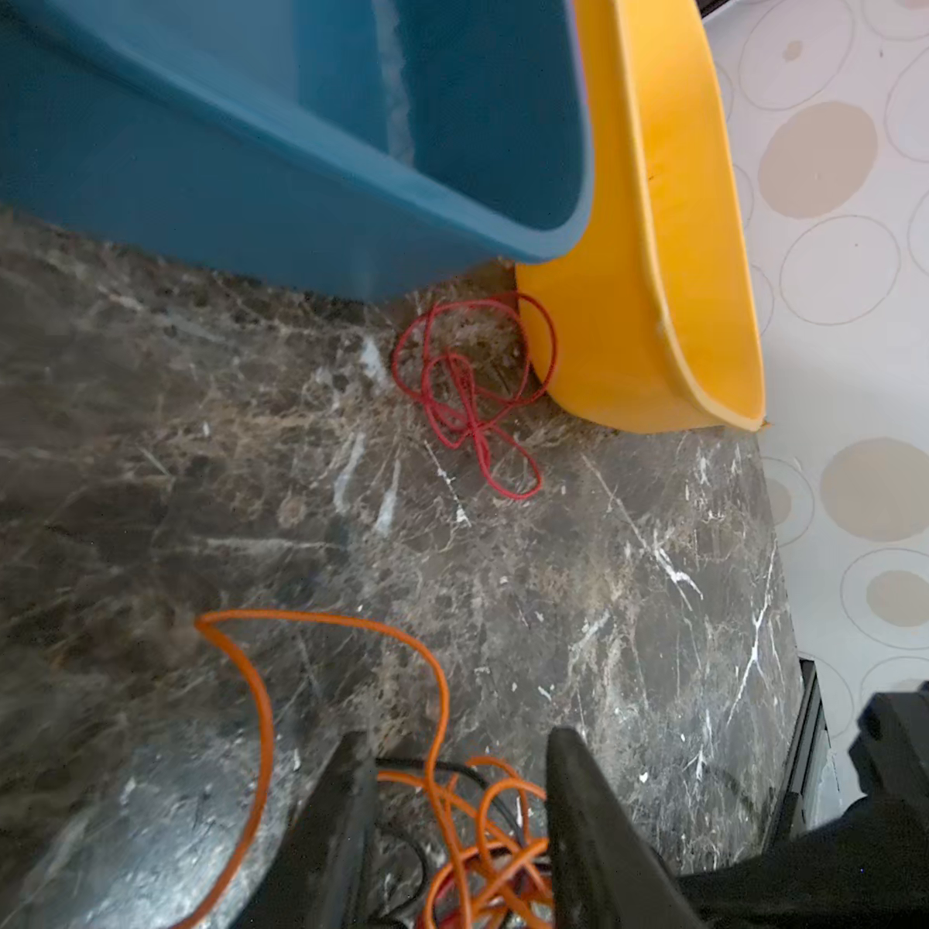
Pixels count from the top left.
* **axial distance tip to the yellow tray near column 687, row 241:** 281 mm
* **offset from gripper axis to the yellow tray near column 687, row 241:** Right 145 mm / up 59 mm
* **jaw alignment to the blue tray near column 286, row 121:** Left 22 mm / up 95 mm
